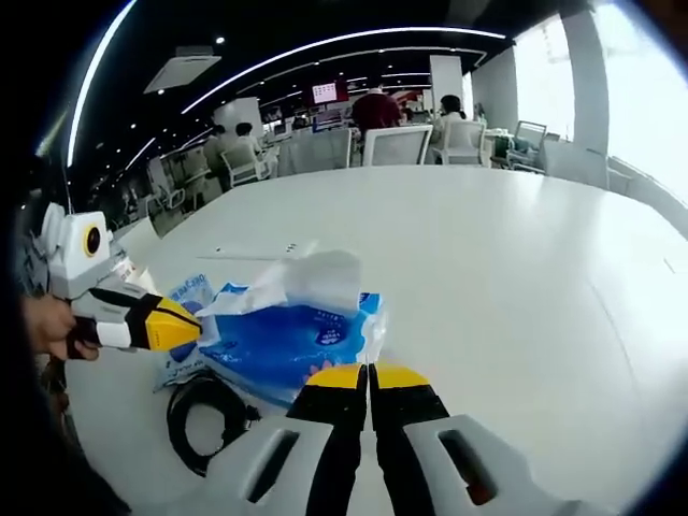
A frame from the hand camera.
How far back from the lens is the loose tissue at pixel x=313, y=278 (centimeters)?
The camera is 14.6cm from the loose tissue at pixel x=313, y=278.
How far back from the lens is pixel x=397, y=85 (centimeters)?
The camera is 417.0cm from pixel x=397, y=85.
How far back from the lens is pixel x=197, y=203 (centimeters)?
The camera is 350.7cm from pixel x=197, y=203.
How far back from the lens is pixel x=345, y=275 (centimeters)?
The camera is 14.7cm from pixel x=345, y=275.
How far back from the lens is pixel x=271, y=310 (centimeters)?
The camera is 14.3cm from pixel x=271, y=310.
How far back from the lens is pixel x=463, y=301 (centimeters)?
The camera is 25.1cm from pixel x=463, y=301.
